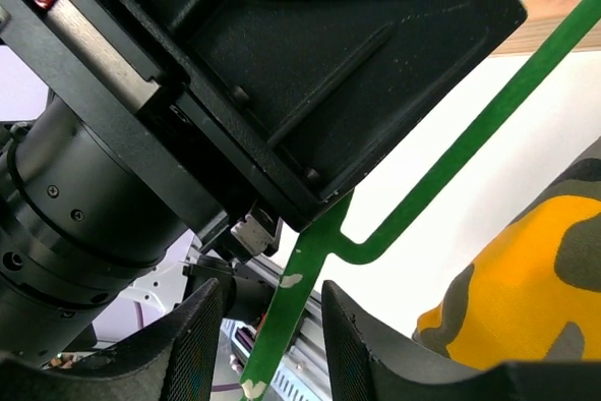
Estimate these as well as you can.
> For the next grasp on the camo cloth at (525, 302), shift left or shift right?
right
